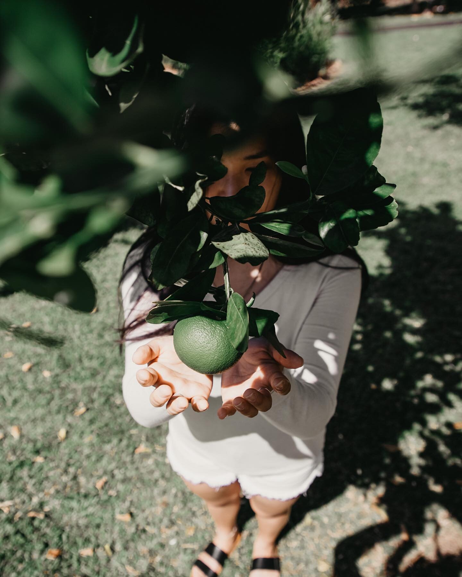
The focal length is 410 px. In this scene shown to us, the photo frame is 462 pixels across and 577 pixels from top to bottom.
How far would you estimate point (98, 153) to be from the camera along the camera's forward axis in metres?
0.38

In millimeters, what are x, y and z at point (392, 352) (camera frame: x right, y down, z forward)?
(1829, 730, 4668)

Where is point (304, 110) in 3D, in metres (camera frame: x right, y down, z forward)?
(0.08, -0.19, 0.44)

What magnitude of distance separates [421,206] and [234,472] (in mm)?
5809

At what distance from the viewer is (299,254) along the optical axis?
1.04 m

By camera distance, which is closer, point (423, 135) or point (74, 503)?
point (74, 503)

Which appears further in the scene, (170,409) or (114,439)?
(114,439)

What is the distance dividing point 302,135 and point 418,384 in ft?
12.0

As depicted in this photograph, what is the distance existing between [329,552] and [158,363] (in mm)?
2742

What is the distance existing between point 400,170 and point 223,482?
7.18 metres

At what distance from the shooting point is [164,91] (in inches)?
17.9

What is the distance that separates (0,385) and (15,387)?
0.18 meters

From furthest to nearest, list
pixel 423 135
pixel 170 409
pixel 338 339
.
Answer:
pixel 423 135 → pixel 338 339 → pixel 170 409

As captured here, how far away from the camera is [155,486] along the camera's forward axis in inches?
148

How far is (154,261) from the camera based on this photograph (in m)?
0.91

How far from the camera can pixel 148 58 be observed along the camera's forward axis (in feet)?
1.74

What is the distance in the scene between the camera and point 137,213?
776 mm

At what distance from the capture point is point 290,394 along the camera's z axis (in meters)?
1.83

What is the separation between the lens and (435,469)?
3.68 meters

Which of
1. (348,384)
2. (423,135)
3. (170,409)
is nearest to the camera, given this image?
(170,409)

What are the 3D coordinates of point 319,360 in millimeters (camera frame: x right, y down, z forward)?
(459, 374, 2145)

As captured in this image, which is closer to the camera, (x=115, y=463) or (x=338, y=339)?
(x=338, y=339)

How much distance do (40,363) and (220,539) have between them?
291 centimetres
